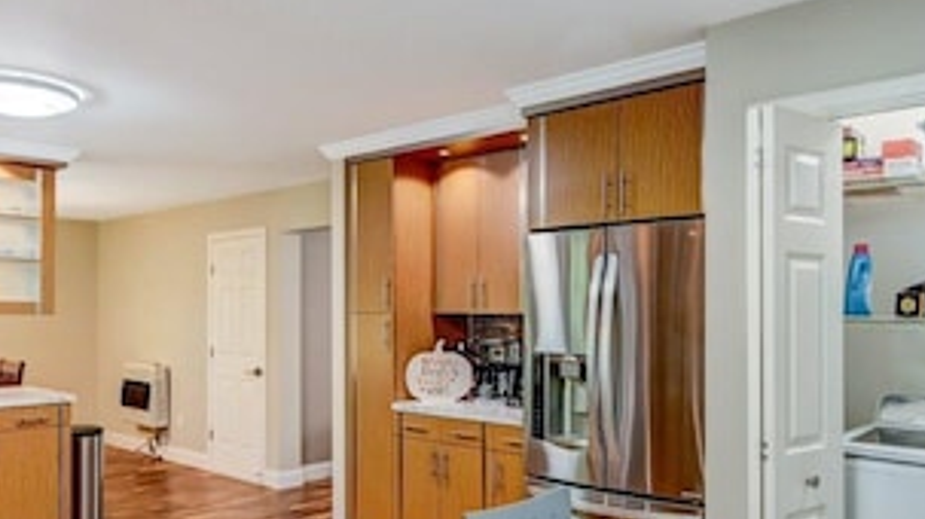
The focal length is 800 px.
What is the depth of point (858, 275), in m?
3.375
